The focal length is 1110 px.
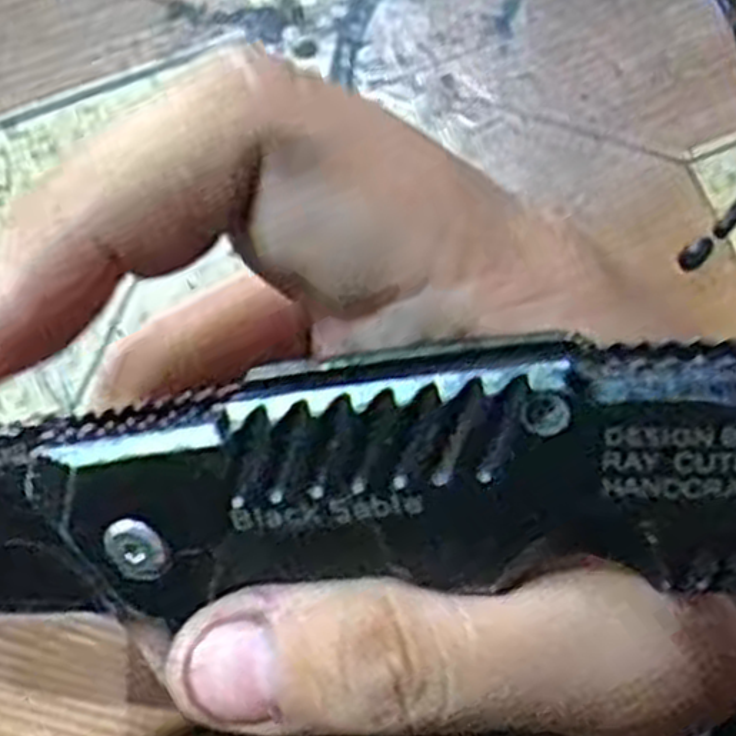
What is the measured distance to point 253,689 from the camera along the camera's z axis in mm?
125

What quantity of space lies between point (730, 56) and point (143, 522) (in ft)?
0.576

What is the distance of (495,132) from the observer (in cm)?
23.3

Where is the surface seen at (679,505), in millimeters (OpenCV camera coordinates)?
(32, 14, 112)

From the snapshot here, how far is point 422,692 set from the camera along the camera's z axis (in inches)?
4.70

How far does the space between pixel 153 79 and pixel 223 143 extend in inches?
5.01

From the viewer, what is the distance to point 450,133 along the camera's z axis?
233mm

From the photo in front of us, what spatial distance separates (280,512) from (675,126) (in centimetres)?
14.9

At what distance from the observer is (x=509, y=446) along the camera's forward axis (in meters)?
0.114

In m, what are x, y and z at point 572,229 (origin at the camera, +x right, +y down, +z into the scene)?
(0.041, -0.027, 0.225)

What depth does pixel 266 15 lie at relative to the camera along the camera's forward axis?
0.240 metres

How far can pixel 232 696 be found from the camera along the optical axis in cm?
12.5

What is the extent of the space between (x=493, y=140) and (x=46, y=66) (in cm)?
9.2

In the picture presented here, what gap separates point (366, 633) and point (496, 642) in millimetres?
14

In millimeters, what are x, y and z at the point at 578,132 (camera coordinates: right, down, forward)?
(43, -48, 234)

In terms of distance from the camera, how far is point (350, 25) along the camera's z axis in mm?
240

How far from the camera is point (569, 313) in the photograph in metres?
0.221
